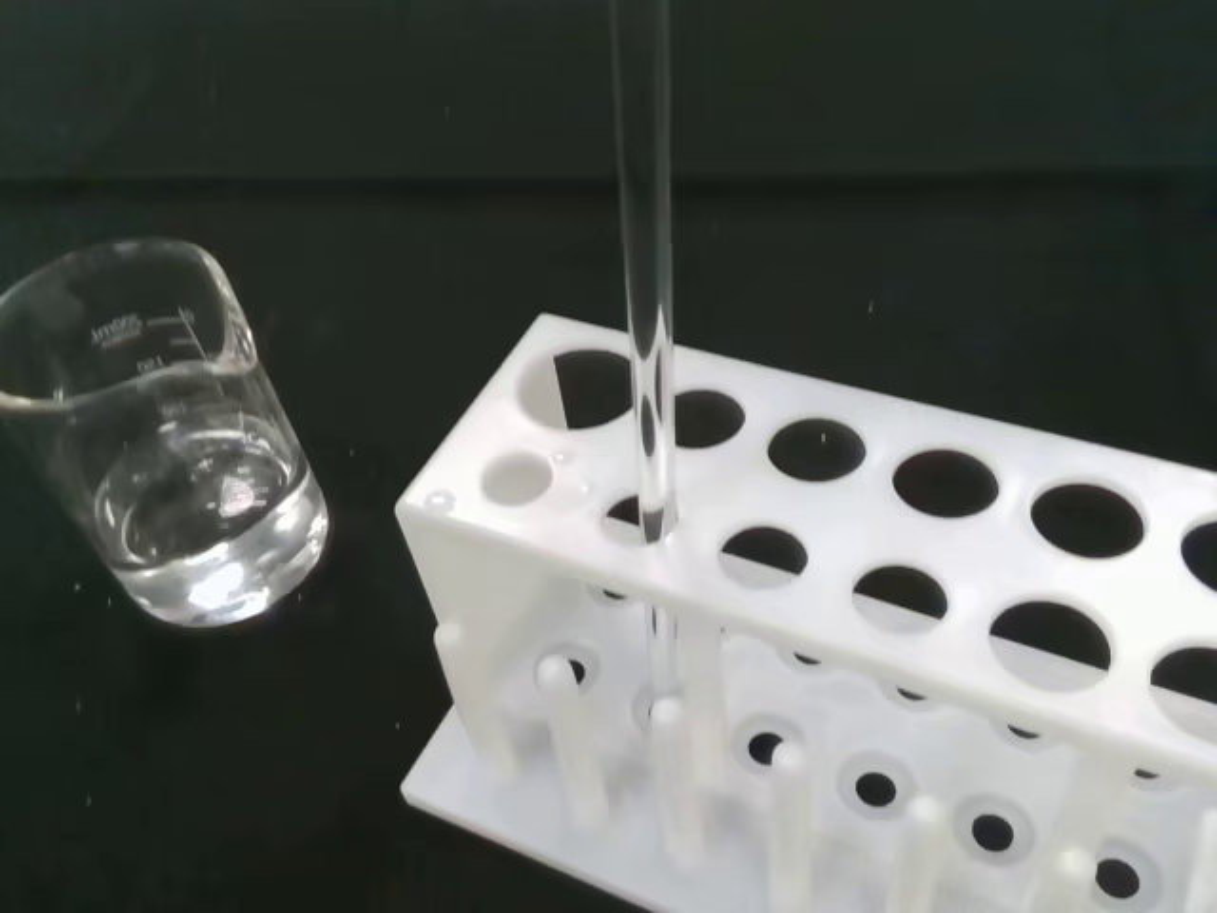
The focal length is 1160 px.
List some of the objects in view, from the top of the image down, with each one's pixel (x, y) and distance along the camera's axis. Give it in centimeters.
- clear glass rod: [645, 135]; 17.0 cm
- glass beaker: [132, 375]; 35.1 cm
- white plastic test tube rack: [887, 655]; 22.0 cm

